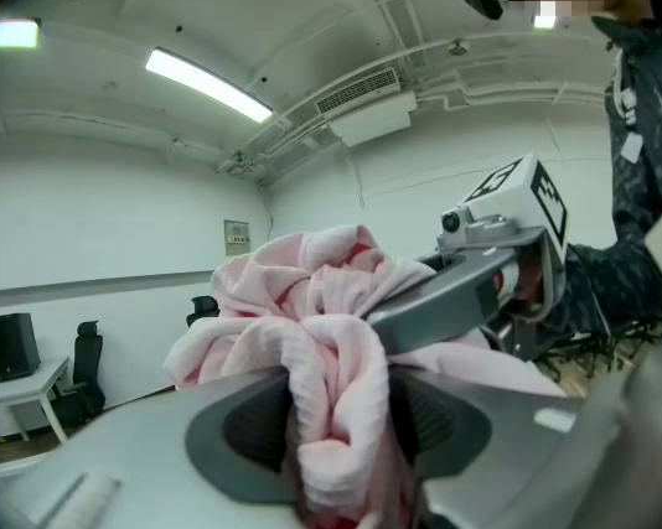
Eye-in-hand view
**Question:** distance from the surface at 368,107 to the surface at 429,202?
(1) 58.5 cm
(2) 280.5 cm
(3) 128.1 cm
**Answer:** (3)

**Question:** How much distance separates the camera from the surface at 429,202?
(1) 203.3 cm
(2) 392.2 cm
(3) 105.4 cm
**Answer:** (1)

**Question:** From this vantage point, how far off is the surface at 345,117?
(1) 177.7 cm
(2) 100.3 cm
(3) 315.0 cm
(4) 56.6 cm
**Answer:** (1)

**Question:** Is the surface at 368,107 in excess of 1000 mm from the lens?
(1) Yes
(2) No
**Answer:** (1)

